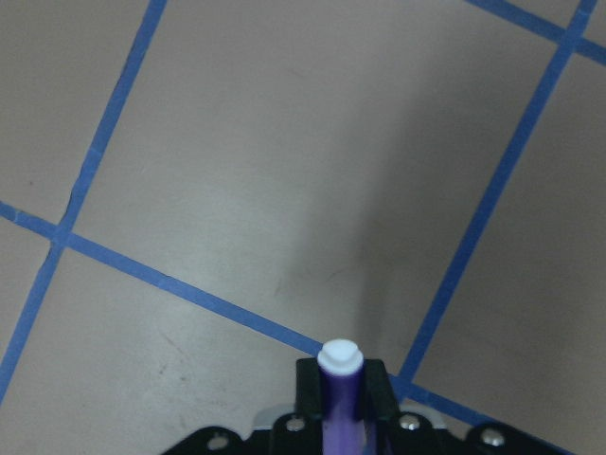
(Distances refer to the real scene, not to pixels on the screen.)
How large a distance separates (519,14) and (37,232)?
0.333 metres

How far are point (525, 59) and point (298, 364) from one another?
9.35 inches

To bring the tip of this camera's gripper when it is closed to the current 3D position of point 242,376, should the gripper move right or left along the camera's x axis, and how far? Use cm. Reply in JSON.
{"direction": "left", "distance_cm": 5.4}

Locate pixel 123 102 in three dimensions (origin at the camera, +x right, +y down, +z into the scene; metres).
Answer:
(-0.115, -0.080, 0.277)

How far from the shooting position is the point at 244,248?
28.2 centimetres

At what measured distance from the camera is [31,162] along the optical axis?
280 millimetres

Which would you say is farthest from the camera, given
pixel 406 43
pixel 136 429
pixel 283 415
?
pixel 136 429

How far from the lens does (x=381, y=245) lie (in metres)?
0.281

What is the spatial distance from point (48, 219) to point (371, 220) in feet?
0.681

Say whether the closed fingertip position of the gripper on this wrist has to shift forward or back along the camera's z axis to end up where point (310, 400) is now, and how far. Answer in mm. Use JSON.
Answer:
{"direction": "back", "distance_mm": 33}

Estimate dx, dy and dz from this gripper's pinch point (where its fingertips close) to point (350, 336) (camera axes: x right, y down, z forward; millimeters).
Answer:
(17, 12, 125)

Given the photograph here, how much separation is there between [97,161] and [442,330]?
24.7cm

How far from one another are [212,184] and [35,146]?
11.6cm

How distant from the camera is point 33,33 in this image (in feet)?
0.899

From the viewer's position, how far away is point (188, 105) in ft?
0.906

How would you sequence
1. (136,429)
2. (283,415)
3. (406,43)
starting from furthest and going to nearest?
(136,429) > (406,43) > (283,415)

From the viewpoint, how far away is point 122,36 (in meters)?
0.273

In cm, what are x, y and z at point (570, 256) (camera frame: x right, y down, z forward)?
(16.9, 1.7, 27.9)

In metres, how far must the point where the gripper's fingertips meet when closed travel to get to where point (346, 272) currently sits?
0.127

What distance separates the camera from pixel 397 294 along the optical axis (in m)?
0.283

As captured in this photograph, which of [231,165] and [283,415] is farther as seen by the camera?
[231,165]

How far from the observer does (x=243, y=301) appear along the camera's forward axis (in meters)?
0.285

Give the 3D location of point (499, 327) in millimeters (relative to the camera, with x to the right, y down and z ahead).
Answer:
(125, 63, 284)

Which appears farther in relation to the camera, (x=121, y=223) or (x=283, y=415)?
(x=121, y=223)

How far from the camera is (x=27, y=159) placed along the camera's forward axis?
280 mm

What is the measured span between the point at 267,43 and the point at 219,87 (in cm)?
4.1

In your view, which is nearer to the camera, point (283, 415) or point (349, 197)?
point (283, 415)
